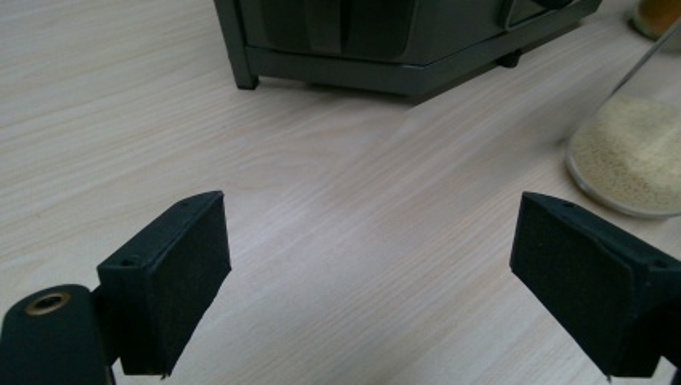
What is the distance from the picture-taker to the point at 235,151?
0.425 ft

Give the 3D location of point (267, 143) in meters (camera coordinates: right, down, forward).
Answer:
(-0.028, -0.019, 0.132)

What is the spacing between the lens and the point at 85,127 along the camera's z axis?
5.41 inches

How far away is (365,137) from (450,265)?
0.194 feet

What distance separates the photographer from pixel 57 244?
104 millimetres

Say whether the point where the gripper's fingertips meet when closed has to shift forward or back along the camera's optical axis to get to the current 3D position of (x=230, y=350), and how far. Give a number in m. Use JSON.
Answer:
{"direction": "back", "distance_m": 0.027}

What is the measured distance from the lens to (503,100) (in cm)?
15.2

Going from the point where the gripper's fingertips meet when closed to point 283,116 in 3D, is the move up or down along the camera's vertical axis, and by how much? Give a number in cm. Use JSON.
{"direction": "up", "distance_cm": 3.9}

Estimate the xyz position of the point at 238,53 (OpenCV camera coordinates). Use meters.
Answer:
(-0.041, -0.056, 0.140)

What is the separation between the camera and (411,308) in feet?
0.305

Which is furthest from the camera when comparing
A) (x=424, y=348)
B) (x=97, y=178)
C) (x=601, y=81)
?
(x=601, y=81)

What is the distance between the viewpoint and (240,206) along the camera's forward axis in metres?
0.114

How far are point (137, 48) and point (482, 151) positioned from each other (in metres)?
0.172

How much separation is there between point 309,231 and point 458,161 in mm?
61

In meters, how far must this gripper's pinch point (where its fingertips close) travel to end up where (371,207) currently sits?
0.003

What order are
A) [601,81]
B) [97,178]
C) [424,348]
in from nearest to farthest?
1. [424,348]
2. [97,178]
3. [601,81]

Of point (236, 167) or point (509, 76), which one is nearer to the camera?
point (236, 167)

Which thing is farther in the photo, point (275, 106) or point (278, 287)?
point (275, 106)

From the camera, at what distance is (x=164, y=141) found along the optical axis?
0.132m

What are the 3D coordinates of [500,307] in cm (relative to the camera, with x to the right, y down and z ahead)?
(4.3, 3.1, 9.3)

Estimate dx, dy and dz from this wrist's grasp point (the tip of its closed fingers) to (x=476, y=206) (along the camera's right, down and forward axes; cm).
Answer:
(3.5, -0.3, 0.1)

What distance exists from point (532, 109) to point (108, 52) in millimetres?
202

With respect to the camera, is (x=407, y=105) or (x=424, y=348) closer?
(x=424, y=348)

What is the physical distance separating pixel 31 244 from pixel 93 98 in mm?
73

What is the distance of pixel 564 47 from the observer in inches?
7.15

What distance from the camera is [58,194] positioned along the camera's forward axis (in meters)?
0.116

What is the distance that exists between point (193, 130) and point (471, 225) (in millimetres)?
109
